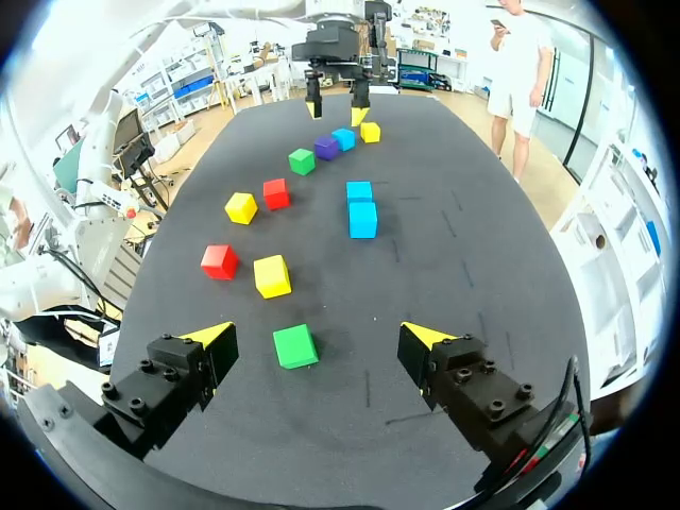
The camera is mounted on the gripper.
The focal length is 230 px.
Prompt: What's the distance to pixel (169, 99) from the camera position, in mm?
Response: approximately 2593 mm

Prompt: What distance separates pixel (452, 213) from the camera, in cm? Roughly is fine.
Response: approximately 28 cm

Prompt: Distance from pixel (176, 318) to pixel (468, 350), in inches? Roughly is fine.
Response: approximately 11 in

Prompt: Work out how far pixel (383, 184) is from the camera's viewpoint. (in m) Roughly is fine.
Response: approximately 0.32 m

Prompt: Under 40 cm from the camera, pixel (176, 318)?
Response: yes

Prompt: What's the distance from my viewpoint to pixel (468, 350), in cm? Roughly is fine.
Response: approximately 6 cm

